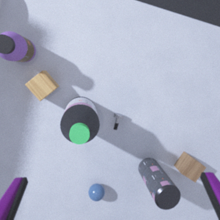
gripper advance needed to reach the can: 17.8 cm
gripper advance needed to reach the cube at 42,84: 29.6 cm
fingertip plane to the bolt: 30.7 cm
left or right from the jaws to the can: Right
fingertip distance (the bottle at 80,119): 21.5 cm
